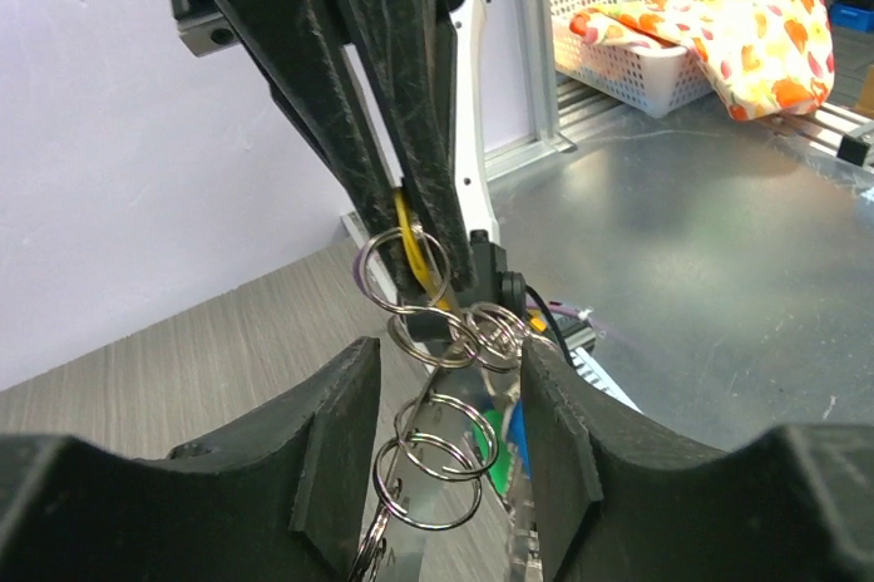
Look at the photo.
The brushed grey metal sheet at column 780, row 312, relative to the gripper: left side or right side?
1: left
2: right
2
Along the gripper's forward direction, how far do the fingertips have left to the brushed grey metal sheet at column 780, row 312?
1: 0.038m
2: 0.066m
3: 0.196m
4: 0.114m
3
